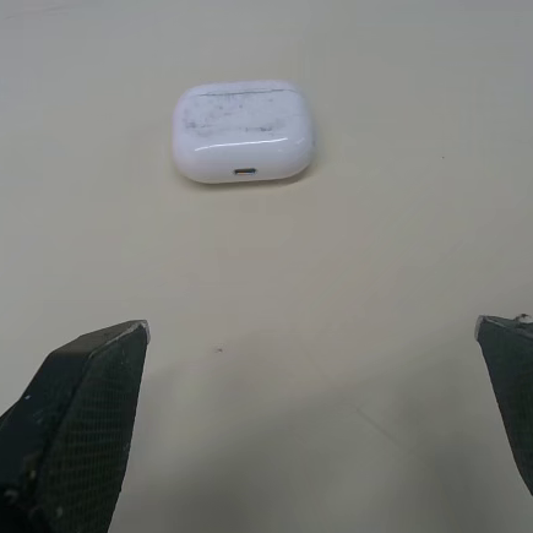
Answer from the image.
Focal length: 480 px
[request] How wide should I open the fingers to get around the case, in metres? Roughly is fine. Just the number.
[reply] 0.05
